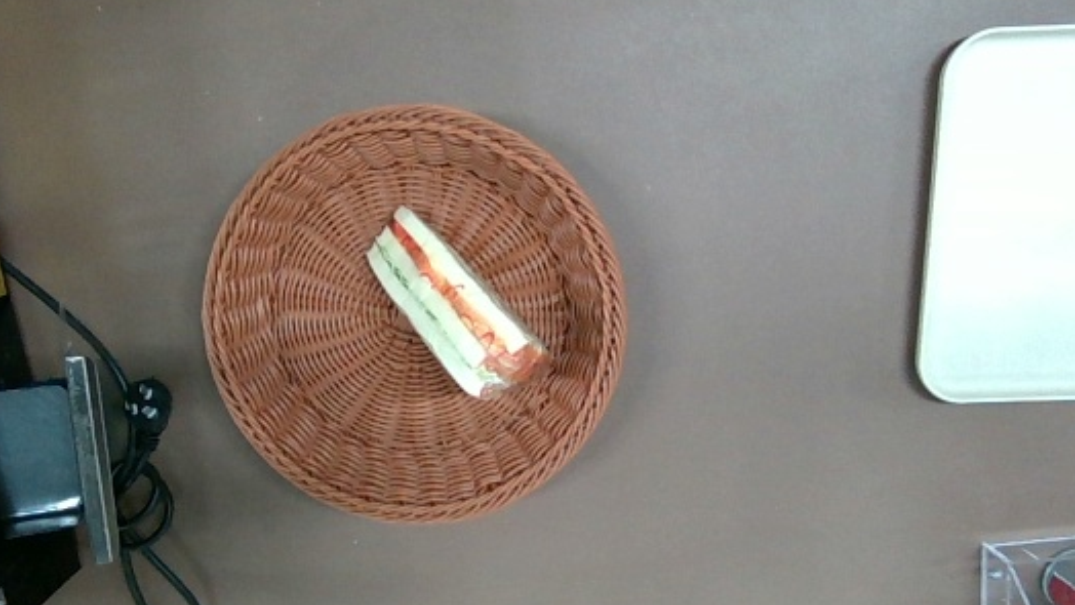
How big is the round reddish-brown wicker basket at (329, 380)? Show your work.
Physical size: about 28.7 cm
Opposite edges: (204, 314), (624, 314)
Size in pixels = 624 - 204 = 420 px
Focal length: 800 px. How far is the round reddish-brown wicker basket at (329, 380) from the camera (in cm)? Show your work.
Distance = focal length * physical size / size in pixels = 800 * 28.7 / 420 = 54.7 cm
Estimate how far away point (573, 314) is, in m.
0.570
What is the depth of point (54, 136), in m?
0.578
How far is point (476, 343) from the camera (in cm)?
47.7
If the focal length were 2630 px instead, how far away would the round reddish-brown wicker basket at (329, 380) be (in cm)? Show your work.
Distance = focal length * physical size / size in pixels = 2630 * 28.7 / 420 = 179.7 cm
